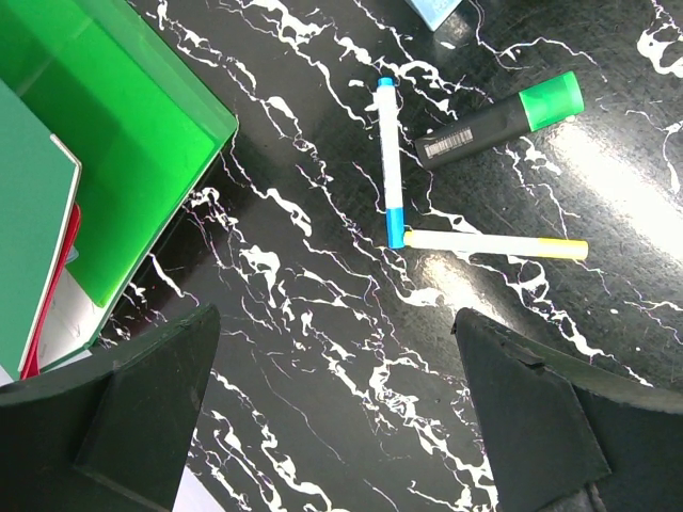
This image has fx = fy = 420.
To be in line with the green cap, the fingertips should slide 0.132 metres right.
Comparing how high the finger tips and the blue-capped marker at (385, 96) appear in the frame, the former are lower.
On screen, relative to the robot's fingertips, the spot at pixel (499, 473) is lower.
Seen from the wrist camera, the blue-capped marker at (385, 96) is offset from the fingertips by 0.031 metres right.
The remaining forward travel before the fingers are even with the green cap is 0.160 metres.
